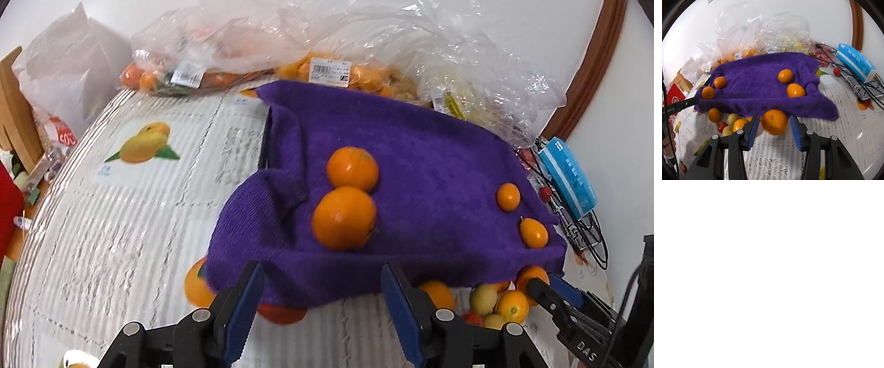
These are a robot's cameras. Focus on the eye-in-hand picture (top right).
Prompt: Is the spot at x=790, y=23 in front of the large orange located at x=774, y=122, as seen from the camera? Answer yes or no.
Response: no

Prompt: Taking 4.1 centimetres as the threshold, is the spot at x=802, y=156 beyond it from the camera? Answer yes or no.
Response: yes

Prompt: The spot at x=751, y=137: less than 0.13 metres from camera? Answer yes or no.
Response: yes

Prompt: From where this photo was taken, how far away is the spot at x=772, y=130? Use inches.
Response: 4.5

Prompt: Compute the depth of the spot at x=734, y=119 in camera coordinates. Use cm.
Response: 13.8

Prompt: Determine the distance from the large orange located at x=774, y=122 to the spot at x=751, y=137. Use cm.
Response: 4.6

